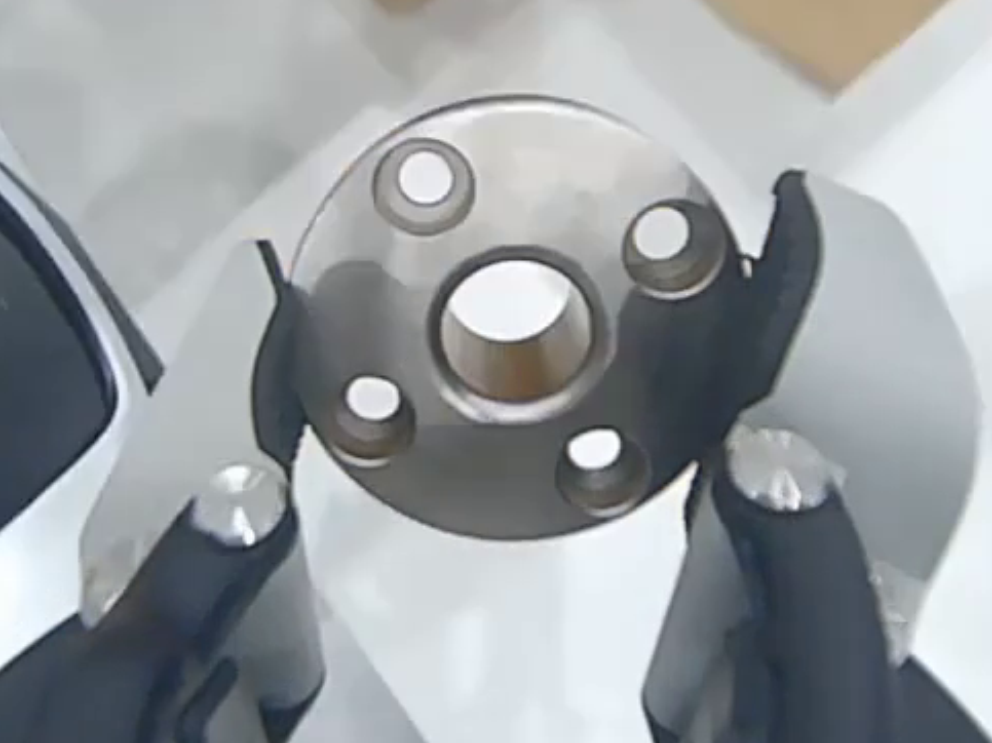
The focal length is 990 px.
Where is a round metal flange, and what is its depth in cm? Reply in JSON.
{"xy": [500, 237], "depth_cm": 11.8}
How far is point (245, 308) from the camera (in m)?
0.11
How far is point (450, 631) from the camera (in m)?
0.29
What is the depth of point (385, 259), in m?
0.12
